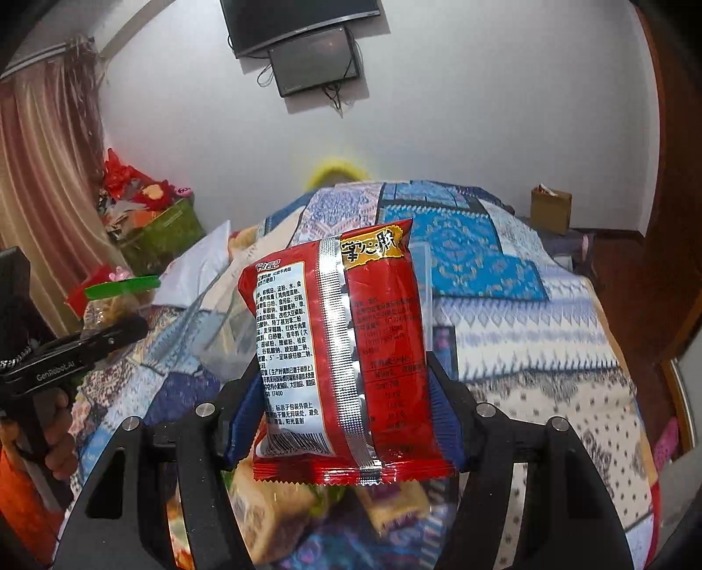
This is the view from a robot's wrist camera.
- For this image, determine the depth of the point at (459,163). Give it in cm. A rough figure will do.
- 117 cm.
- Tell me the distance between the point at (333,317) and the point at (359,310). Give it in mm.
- 10 mm.
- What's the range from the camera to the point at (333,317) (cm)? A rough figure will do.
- 10 cm.
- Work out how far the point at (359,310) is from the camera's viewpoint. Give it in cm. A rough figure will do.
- 10 cm.
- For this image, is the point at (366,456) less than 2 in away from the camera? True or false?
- False.
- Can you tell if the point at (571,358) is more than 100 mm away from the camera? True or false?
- True.
